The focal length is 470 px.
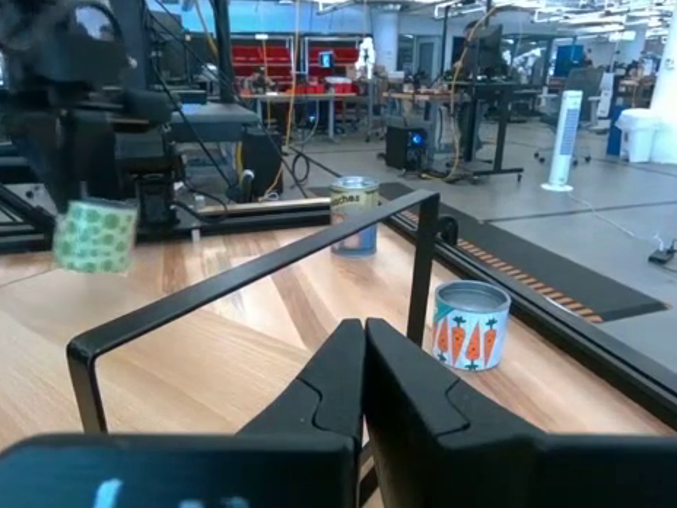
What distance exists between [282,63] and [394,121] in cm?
111.8

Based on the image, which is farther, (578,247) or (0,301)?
(578,247)

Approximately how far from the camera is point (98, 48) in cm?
35.4

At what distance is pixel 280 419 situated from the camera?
61mm

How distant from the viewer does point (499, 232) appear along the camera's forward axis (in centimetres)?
311.5

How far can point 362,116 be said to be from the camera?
452.6 centimetres

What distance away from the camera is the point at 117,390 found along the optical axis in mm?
289

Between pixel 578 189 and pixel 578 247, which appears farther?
pixel 578 189

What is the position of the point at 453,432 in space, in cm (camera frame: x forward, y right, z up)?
(6.0, 1.4, -2.2)

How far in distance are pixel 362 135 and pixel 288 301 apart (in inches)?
168.81

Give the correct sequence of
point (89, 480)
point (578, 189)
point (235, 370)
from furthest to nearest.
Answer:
1. point (578, 189)
2. point (235, 370)
3. point (89, 480)

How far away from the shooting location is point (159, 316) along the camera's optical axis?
137mm

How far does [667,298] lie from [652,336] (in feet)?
1.44

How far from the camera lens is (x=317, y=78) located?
4.33 m

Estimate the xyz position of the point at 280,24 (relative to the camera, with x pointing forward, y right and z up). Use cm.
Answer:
(399.6, -49.0, 194.2)

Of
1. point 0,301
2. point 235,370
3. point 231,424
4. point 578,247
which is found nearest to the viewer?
point 231,424

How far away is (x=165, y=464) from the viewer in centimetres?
3.5

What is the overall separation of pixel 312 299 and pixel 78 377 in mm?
382

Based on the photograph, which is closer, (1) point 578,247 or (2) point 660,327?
(2) point 660,327

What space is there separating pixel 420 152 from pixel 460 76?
70.4 cm

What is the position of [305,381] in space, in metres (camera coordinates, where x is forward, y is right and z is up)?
(0.073, -0.005, -0.020)

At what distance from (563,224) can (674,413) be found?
10.898 ft

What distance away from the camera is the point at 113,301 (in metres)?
0.40
